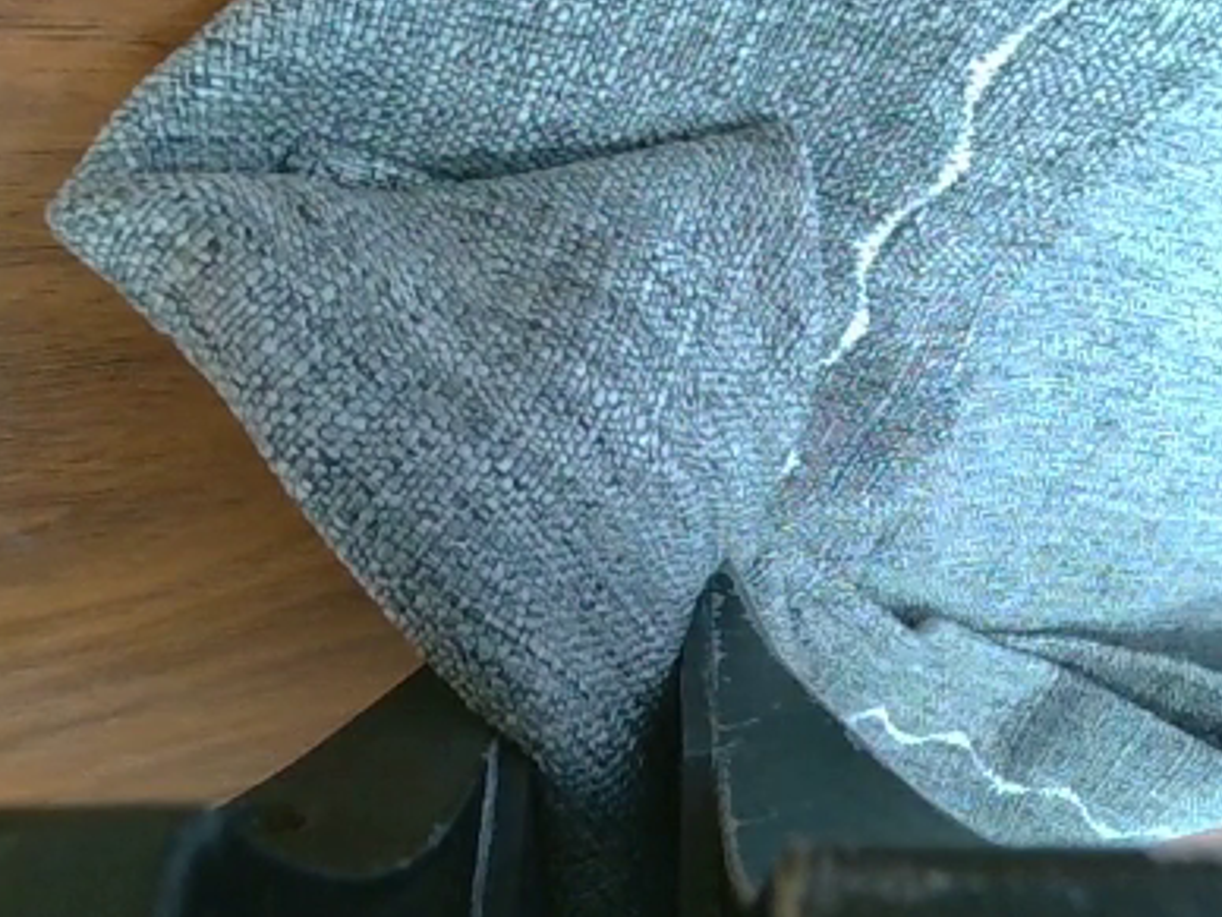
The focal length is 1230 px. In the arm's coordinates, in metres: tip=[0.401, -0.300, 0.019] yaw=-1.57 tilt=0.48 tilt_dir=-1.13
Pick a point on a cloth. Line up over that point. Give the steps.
Cloth: pixel (1018, 152)
Going straight down, the gripper lands at: (614, 536)
Error right in the image ≈ 0.051 m
Error up in the image ≈ 0.043 m
Image right, in the arm's axes = (cos(yaw), sin(yaw)) = (cos(-1.57), sin(-1.57)) = (0.001, -1.000)
Image up, in the arm's axes = (-sin(yaw), cos(yaw)) = (1.000, 0.001)
Move = error right * image right + error up * image up = 0.051 * (0.001, -1.000) + 0.043 * (1.000, 0.001) = (0.043, -0.051) m
Goal = tip + move = (0.401, -0.300) + (0.043, -0.051) = (0.444, -0.351) m
Distance to move = sqrt(0.043^2 + (-0.051)^2) = 0.067 m
Lined up to begin with (within 0.02 m)? 0.067 >= 0.02, so no
